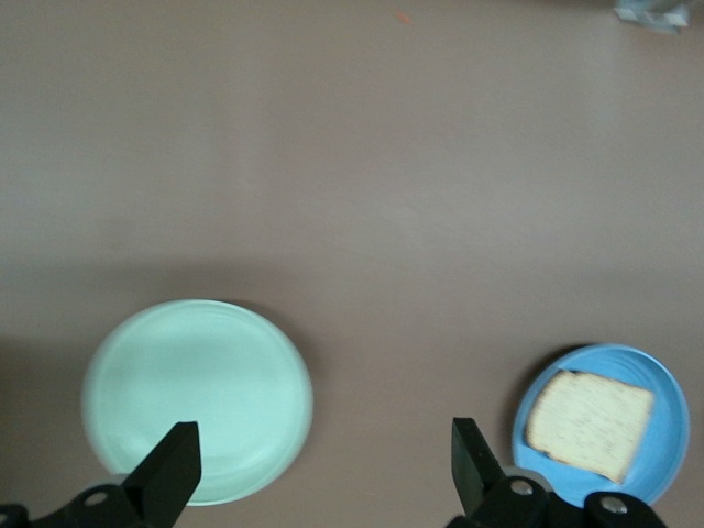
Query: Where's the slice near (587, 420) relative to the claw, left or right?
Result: I'm going with right.
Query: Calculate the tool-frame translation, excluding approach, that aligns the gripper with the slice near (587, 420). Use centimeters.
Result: You'd move 25.5 centimeters to the right and 12.3 centimeters down.
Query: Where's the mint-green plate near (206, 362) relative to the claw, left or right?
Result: I'm going with left.
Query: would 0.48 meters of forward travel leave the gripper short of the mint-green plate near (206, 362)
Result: no
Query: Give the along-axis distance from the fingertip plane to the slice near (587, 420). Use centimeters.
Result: I'd say 27.3 centimeters.
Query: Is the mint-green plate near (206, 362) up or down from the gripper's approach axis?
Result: Go down.
